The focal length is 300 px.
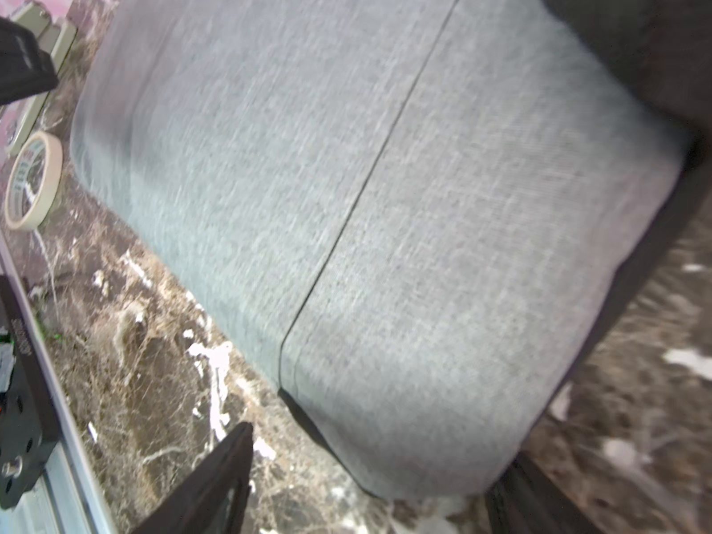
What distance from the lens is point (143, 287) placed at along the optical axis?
0.200 metres

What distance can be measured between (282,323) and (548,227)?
0.275 feet

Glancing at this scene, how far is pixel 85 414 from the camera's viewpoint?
0.211 m

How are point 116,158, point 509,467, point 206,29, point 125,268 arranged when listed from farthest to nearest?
point 125,268
point 116,158
point 206,29
point 509,467

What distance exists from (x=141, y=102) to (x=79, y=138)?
83mm

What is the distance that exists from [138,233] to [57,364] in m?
0.164

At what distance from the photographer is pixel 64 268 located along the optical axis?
0.257 metres

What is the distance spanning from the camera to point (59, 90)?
31.9 cm

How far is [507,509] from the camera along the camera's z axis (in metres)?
0.079

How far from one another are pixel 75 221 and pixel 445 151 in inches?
12.39

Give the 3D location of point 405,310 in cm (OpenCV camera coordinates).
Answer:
(1.4, 1.2, 8.6)

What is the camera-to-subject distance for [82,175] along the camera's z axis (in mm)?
203

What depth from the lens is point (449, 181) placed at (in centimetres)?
8.5

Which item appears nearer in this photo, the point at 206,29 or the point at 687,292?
the point at 687,292

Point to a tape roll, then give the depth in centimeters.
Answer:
(32,180), 30.8 centimeters

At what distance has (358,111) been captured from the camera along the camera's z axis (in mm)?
100

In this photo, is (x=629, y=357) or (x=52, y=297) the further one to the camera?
(x=52, y=297)

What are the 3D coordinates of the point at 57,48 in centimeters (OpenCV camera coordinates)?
(-30.7, -21.0, 31.5)
